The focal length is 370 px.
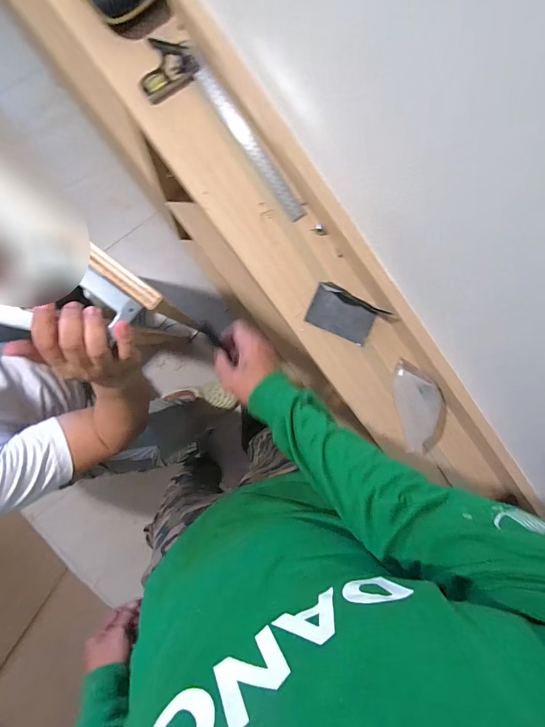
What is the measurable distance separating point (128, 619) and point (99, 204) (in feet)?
4.181

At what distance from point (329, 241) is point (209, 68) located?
1.036ft

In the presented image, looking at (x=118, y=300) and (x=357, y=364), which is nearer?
(x=118, y=300)

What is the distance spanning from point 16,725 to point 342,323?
1.223 metres

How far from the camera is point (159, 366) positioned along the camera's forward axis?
4.477 feet

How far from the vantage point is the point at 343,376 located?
62.9 centimetres

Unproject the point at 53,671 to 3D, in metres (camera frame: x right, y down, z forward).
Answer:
(-0.618, 0.870, 1.036)

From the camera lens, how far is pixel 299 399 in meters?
0.472

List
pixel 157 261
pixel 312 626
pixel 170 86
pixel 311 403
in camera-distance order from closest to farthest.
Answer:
1. pixel 312 626
2. pixel 311 403
3. pixel 170 86
4. pixel 157 261

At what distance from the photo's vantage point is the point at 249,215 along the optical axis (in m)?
0.596

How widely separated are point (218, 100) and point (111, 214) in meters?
0.901

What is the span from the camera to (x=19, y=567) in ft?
3.983

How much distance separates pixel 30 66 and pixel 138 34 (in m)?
1.361

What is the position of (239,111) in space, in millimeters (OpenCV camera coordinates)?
(-51, -394, 575)

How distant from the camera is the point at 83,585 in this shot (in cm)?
135.3

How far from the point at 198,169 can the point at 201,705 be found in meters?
0.630

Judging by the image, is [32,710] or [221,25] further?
[32,710]

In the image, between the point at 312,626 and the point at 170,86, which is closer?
the point at 312,626

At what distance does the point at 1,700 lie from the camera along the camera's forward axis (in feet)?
2.916

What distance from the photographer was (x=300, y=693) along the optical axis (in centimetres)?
19.7

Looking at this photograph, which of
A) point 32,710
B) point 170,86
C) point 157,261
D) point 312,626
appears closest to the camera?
point 312,626

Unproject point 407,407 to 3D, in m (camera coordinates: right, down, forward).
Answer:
(0.197, 0.064, 0.536)

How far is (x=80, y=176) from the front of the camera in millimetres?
1270
